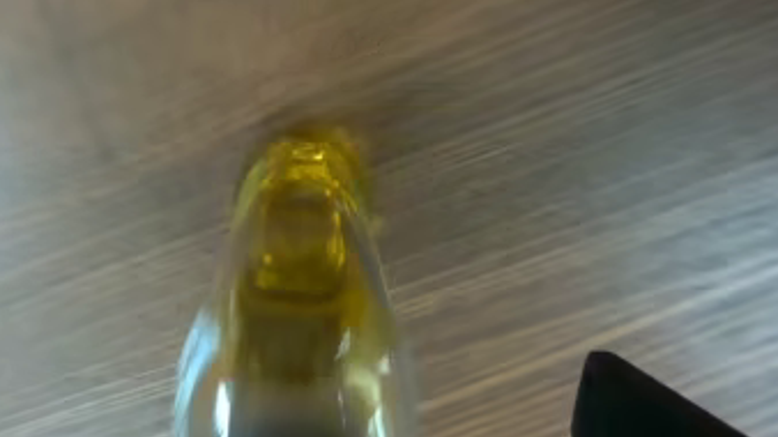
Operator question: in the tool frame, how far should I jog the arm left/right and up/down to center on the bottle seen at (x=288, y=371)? Right 0.2 cm, then down 7.6 cm
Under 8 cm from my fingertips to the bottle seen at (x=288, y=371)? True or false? False
